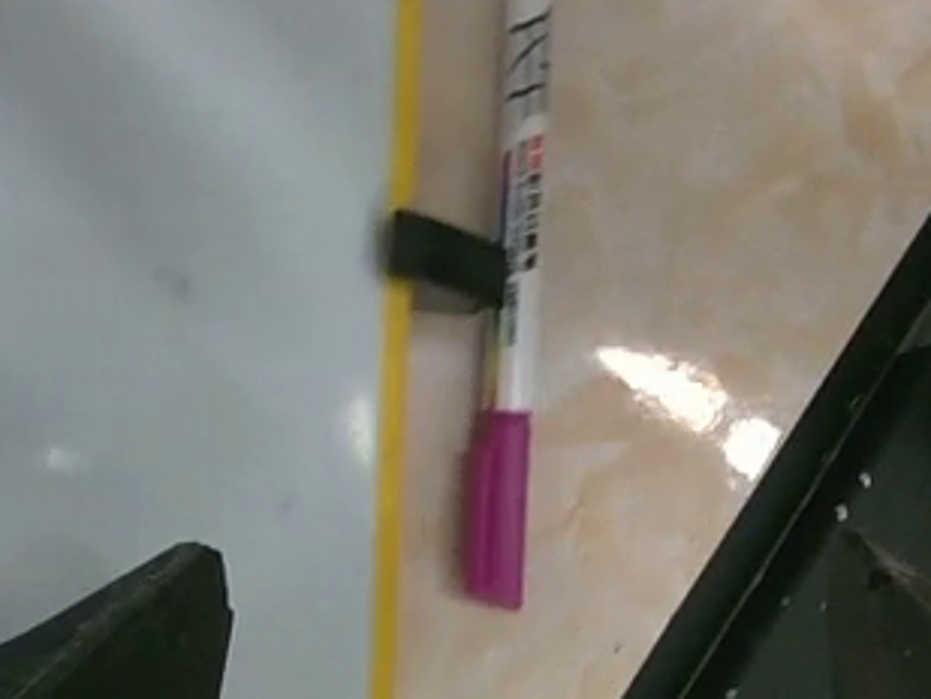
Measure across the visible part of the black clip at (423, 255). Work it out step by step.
True span ≈ 2.7 cm
Endpoints: (378, 238), (502, 286)
Apparent span = √((502 - 378)² + (286 - 238)²) = 133 px
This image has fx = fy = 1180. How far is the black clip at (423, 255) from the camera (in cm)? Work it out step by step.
Distance = focal length · true span / apparent span = 1180 · 2.7 / 133 = 24.0 cm
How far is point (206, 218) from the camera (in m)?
0.20
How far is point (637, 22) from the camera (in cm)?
27.2
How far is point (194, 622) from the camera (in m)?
0.13
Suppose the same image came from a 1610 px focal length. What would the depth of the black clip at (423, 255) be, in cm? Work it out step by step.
Distance = focal length · true span / apparent span = 1610 · 2.7 / 133 = 32.7 cm
